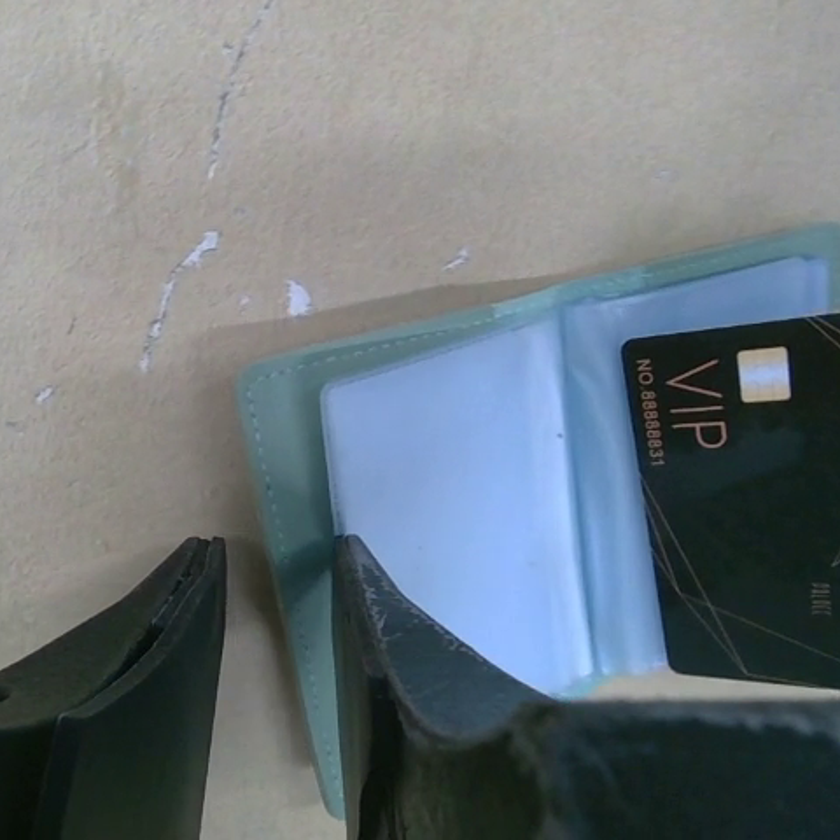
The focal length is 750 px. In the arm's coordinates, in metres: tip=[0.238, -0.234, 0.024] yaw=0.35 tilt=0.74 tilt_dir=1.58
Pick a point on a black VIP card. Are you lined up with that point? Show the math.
Black VIP card: pixel (786, 508)
Spot straight below the gripper: (263, 538)
Error right in the picture ≈ 0.103 m
Error up in the picture ≈ 0.008 m
Picture right, in the arm's axes = (cos(yaw), sin(yaw)) = (cos(0.35), sin(0.35)) = (0.939, 0.343)
Picture up, in the arm's axes = (-sin(yaw), cos(yaw)) = (-0.343, 0.939)
Move = error right × picture right + error up × picture up = 0.103 × (0.939, 0.343) + 0.008 × (-0.343, 0.939) = (0.094, 0.043) m
Target = tip + move = (0.238, -0.234) + (0.094, 0.043) = (0.332, -0.191) m
Distance to move = √(0.094² + 0.043²) = 0.103 m
Lined up (within 0.02 m)? 0.103 ≥ 0.02, so no
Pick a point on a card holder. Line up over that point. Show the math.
Card holder: pixel (279, 420)
Spot straight below the gripper: (263, 538)
Error right in the picture ≈ 0.003 m
Error up in the picture ≈ 0.025 m
Picture right, in the arm's axes = (cos(yaw), sin(yaw)) = (cos(0.35), sin(0.35)) = (0.939, 0.343)
Picture up, in the arm's axes = (-sin(yaw), cos(yaw)) = (-0.343, 0.939)
Move = error right × picture right + error up × picture up = 0.003 × (0.939, 0.343) + 0.025 × (-0.343, 0.939) = (-0.006, 0.025) m
Target = tip + move = (0.238, -0.234) + (-0.006, 0.025) = (0.232, -0.209) m
Distance to move = √((-0.006)² + 0.025²) = 0.026 m
Lined up before moving (within 0.02 m)? 0.026 ≥ 0.02, so no
